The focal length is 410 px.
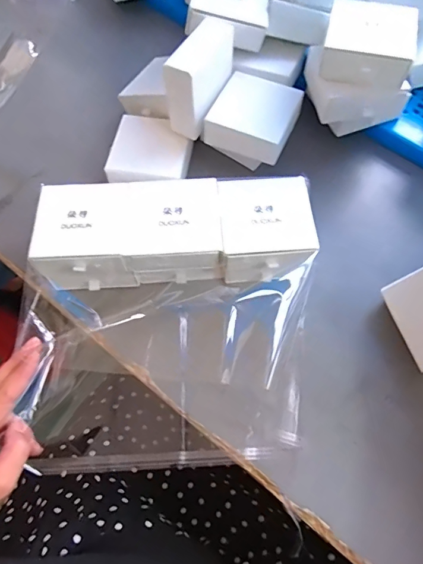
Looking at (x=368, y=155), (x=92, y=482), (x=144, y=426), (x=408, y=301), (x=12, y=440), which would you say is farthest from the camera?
(x=144, y=426)

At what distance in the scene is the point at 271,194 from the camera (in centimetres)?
43.1

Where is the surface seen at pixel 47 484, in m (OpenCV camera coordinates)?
(-0.199, 0.246, 0.503)

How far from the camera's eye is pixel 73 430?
587mm

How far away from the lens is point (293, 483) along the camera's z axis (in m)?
0.387

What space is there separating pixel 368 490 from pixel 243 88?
1.493 feet

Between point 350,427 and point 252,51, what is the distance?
0.448m

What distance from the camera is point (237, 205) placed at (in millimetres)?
422

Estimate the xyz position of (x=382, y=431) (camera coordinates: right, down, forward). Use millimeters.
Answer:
(163, 143, 393)

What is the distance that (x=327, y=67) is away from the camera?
0.450 meters

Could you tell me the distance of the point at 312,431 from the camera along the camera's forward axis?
0.405 m

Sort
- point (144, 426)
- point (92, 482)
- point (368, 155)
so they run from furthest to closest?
point (144, 426) > point (368, 155) > point (92, 482)

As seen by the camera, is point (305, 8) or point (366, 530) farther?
point (305, 8)

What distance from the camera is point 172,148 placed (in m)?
0.510

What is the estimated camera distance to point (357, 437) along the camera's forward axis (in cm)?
39.6

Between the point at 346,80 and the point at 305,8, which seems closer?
the point at 346,80

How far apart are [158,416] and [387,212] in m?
0.440

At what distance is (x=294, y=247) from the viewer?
15.87 inches

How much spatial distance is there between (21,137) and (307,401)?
56.3 cm

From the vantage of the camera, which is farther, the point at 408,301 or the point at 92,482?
the point at 92,482

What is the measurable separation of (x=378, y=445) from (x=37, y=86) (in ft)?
2.192

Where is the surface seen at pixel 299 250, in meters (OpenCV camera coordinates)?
(0.085, -0.030, 0.402)

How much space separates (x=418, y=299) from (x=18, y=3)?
798 mm
